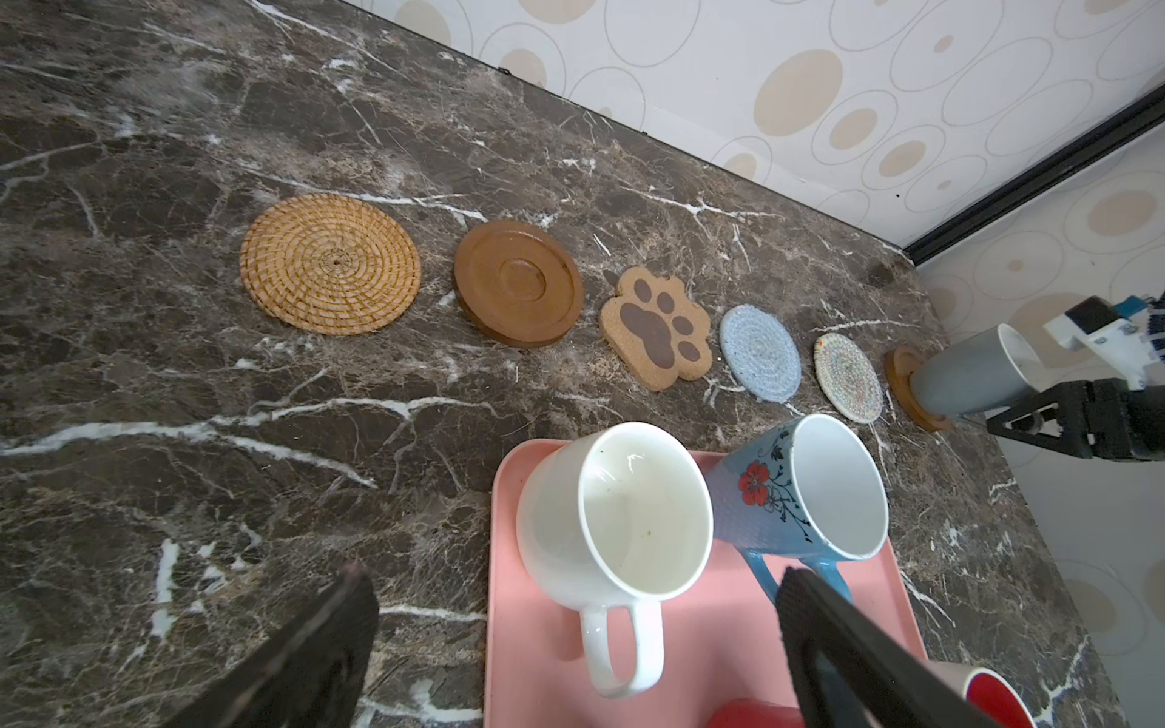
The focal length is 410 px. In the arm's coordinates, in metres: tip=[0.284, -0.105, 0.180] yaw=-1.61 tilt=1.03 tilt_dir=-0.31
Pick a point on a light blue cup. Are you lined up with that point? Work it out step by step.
Light blue cup: at (798, 494)
Spot straight below the gripper: (447, 605)
Offset right in the image ≈ 0.167 m
Offset up in the image ≈ 0.051 m
Image right, in the arm's axes = (cos(yaw), sin(yaw)) = (cos(-1.61), sin(-1.61)) = (-0.039, -0.999)
Image up, in the arm's axes = (-sin(yaw), cos(yaw)) = (0.999, -0.039)
Move = offset right × image right + offset up × image up = 0.167 × (-0.039, -0.999) + 0.051 × (0.999, -0.039) = (0.044, -0.169) m
New position = tip + move = (0.284, -0.105) + (0.044, -0.169) = (0.328, -0.274) m
Length of the move = √(0.044² + (-0.169)²) = 0.175 m
Lined up (within 0.02 m)? 0.175 ≥ 0.02, so no
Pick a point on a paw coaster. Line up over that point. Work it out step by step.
Paw coaster: at (653, 324)
Spot straight below the gripper: (447, 605)
Offset right in the image ≈ 0.153 m
Offset up in the image ≈ 0.212 m
Image right, in the arm's axes = (cos(yaw), sin(yaw)) = (cos(-1.61), sin(-1.61)) = (-0.039, -0.999)
Image up, in the arm's axes = (-sin(yaw), cos(yaw)) = (0.999, -0.039)
Move = offset right × image right + offset up × image up = 0.153 × (-0.039, -0.999) + 0.212 × (0.999, -0.039) = (0.206, -0.161) m
New position = tip + move = (0.284, -0.105) + (0.206, -0.161) = (0.490, -0.266) m
Length of the move = √(0.206² + (-0.161)²) = 0.261 m
Lined up before moving (within 0.02 m)? 0.261 ≥ 0.02, so no
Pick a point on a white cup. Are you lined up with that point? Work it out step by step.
White cup: at (612, 504)
Spot straight below the gripper: (447, 605)
Offset right in the image ≈ 0.106 m
Offset up in the image ≈ 0.059 m
Image right, in the arm's axes = (cos(yaw), sin(yaw)) = (cos(-1.61), sin(-1.61)) = (-0.039, -0.999)
Image up, in the arm's axes = (-sin(yaw), cos(yaw)) = (0.999, -0.039)
Move = offset right × image right + offset up × image up = 0.106 × (-0.039, -0.999) + 0.059 × (0.999, -0.039) = (0.055, -0.108) m
New position = tip + move = (0.284, -0.105) + (0.055, -0.108) = (0.339, -0.213) m
Length of the move = √(0.055² + (-0.108)²) = 0.121 m
Lined up (within 0.02 m)? 0.121 ≥ 0.02, so no
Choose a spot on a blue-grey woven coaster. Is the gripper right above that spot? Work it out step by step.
Blue-grey woven coaster: at (762, 357)
Spot straight below the gripper: (447, 605)
Offset right in the image ≈ 0.288 m
Offset up in the image ≈ 0.210 m
Image right, in the arm's axes = (cos(yaw), sin(yaw)) = (cos(-1.61), sin(-1.61)) = (-0.039, -0.999)
Image up, in the arm's axes = (-sin(yaw), cos(yaw)) = (0.999, -0.039)
Move = offset right × image right + offset up × image up = 0.288 × (-0.039, -0.999) + 0.210 × (0.999, -0.039) = (0.199, -0.296) m
New position = tip + move = (0.284, -0.105) + (0.199, -0.296) = (0.483, -0.401) m
Length of the move = √(0.199² + (-0.296)²) = 0.357 m
Lined up (within 0.02 m)? 0.357 ≥ 0.02, so no
